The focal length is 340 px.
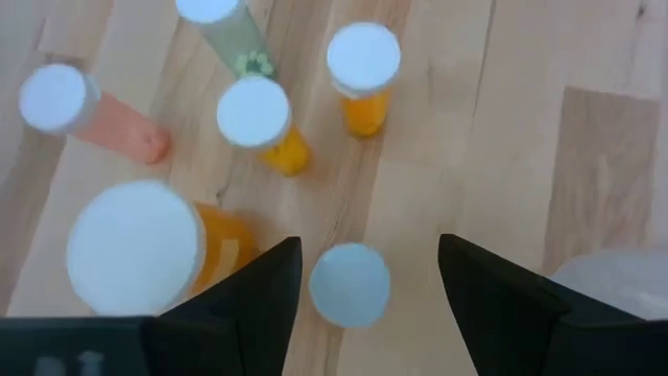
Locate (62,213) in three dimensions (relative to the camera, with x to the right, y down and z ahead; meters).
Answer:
(-0.151, 0.012, 0.184)

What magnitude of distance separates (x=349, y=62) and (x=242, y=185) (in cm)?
9.1

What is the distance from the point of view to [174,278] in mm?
108

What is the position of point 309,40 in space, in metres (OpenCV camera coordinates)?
(-0.015, -0.085, 0.190)

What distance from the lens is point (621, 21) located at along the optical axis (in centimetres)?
17.9

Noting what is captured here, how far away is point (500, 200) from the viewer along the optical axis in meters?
0.169

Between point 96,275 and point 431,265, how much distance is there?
13.8 cm

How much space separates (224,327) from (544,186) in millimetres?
169

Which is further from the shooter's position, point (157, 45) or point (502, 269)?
point (157, 45)

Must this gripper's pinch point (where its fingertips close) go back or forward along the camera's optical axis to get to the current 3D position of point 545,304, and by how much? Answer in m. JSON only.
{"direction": "back", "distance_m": 0.049}

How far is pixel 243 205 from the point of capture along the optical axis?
178 mm

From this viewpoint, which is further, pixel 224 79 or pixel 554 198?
pixel 224 79

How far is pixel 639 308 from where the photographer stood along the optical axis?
0.155m

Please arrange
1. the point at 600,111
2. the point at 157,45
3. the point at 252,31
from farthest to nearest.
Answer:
the point at 157,45, the point at 600,111, the point at 252,31

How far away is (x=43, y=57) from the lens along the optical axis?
0.657ft

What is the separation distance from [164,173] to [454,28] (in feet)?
0.584

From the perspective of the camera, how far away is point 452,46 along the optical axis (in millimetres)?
183

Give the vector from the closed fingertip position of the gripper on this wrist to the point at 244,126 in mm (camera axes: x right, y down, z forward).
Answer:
(-42, -42, 9)

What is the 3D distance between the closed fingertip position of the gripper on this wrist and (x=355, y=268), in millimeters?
7

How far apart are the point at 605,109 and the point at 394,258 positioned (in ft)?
0.438

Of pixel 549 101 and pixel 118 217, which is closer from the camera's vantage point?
pixel 118 217

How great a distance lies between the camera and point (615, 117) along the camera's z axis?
6.73 inches

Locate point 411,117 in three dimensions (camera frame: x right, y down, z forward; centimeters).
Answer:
(4.0, -3.9, 17.9)

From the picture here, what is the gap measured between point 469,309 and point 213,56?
184mm

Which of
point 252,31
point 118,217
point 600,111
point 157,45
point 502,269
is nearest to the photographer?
point 502,269

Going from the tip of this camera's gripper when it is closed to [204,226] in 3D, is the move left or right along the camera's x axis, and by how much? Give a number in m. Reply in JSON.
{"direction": "left", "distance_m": 0.056}

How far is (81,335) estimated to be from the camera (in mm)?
36
